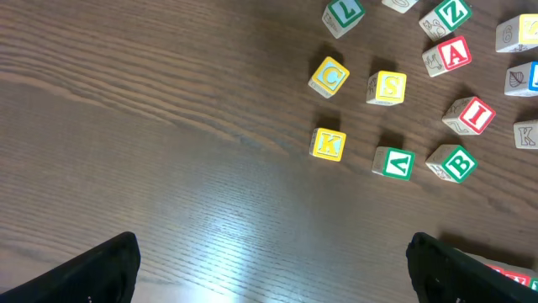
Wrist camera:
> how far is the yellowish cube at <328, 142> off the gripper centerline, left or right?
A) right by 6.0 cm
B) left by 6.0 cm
A
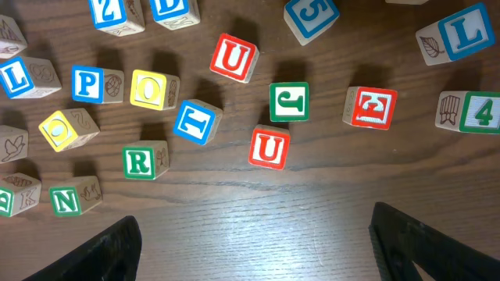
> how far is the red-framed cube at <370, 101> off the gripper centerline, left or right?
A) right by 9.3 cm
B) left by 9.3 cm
A
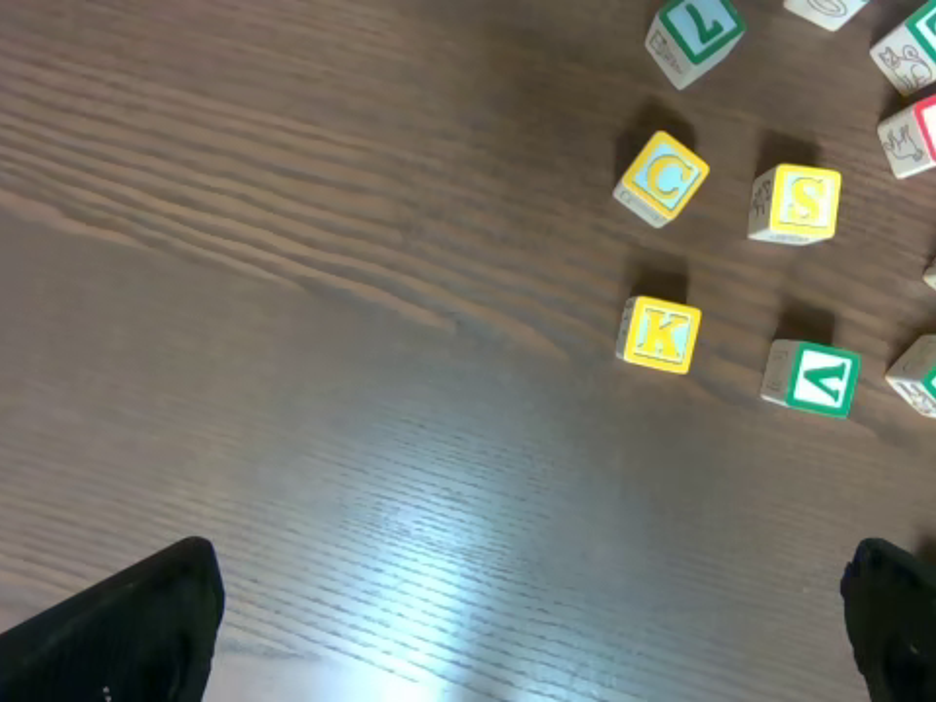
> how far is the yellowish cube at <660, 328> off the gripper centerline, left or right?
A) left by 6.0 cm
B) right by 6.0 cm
B
